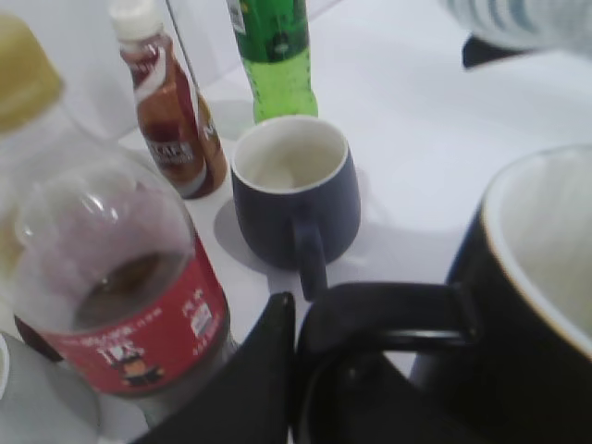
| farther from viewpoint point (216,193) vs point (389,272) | point (216,193) |
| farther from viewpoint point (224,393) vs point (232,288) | point (232,288) |
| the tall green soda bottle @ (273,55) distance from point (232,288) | 193 mm |
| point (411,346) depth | 78 mm |
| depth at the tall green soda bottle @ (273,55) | 380 mm |
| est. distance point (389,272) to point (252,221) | 105 mm |
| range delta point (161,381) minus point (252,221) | -137 mm |
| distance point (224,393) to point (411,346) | 32 mm |
